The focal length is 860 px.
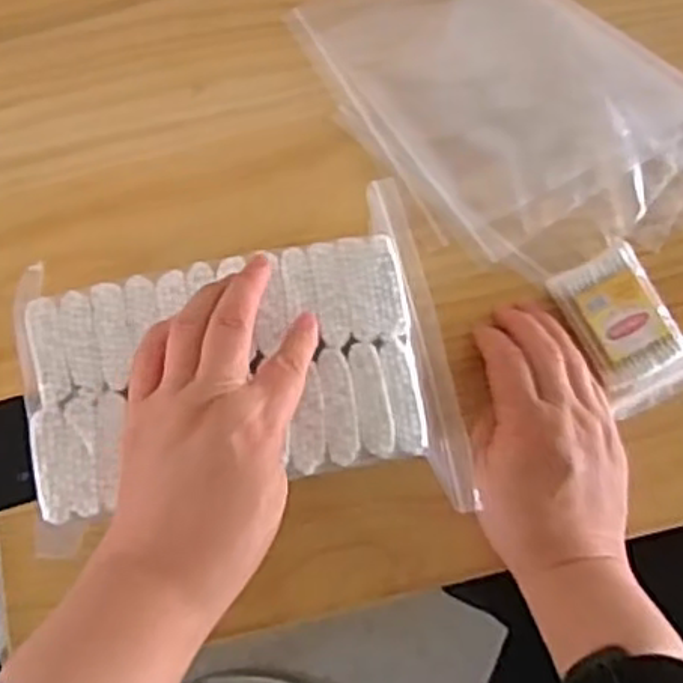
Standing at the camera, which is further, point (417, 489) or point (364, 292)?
point (417, 489)

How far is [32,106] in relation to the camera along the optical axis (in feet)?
1.723

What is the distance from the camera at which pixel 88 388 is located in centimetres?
44.4

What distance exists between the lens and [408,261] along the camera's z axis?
0.506 m

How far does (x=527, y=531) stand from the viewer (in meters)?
0.483

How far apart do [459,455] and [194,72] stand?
0.956ft

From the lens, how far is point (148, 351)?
0.406 meters

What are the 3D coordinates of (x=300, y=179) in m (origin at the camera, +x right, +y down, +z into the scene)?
(-0.028, -0.107, 0.550)

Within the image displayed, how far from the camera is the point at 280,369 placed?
0.414 m

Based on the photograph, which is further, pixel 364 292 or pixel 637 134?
pixel 637 134

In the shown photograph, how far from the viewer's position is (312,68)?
54.9 cm

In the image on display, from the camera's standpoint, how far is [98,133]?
1.751 ft

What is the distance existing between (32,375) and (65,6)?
0.269 m

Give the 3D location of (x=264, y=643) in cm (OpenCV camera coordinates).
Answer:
(-8.8, 30.9, 99.2)

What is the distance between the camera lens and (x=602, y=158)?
1.835 ft

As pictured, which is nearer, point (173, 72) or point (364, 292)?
point (364, 292)

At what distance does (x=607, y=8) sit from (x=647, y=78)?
0.253 ft

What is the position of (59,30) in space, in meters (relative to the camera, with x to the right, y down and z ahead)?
(-0.192, -0.211, 0.542)

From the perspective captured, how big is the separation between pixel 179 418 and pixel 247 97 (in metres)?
0.252

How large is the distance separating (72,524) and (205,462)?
0.112 m

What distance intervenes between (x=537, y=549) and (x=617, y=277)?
0.546ft
